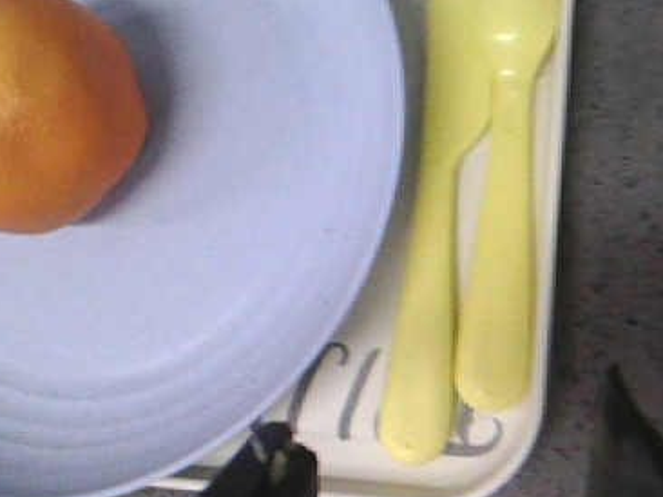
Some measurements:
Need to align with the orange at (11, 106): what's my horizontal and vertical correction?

left: 11.7 cm, then up: 1.9 cm

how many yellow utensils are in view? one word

Two

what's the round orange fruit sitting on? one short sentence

The orange fruit is on the light purple-blue plate.

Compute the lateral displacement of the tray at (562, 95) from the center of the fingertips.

right: 3.6 cm

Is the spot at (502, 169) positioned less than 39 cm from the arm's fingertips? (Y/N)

Y

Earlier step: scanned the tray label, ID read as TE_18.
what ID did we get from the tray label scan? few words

Tray ID TE_18

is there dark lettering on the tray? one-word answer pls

Yes

